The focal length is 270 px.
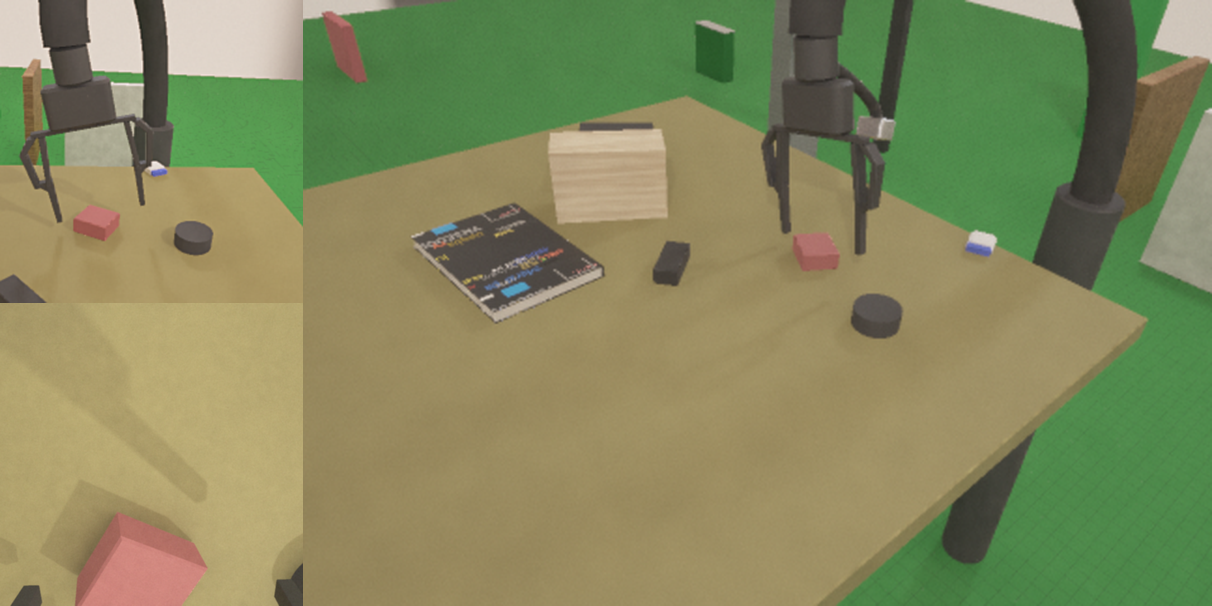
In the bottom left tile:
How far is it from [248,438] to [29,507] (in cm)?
11.0

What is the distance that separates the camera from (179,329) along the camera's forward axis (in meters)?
0.111

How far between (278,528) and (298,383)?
0.085 metres

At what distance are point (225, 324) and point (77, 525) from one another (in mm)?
115

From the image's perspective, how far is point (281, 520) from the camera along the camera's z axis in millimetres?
156

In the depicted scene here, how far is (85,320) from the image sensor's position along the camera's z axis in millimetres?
103

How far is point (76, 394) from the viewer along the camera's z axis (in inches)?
4.38

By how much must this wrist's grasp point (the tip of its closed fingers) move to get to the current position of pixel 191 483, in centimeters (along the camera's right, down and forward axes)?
(1.7, -4.7, 1.5)

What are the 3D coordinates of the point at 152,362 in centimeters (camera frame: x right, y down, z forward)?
(0.1, -3.9, 11.3)

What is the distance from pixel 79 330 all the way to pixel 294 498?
14.2cm

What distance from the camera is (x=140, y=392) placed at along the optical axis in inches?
4.56

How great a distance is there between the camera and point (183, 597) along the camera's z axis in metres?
0.130

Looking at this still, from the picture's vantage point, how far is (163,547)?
0.406ft

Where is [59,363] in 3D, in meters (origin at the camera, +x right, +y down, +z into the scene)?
(-0.036, -0.036, 0.106)

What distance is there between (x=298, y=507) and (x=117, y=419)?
11.8 cm

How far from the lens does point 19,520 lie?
124 mm

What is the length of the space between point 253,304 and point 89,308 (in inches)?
2.73

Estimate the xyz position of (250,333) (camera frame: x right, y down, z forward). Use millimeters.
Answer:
(44, -54, 117)

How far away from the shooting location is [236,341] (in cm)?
11.7
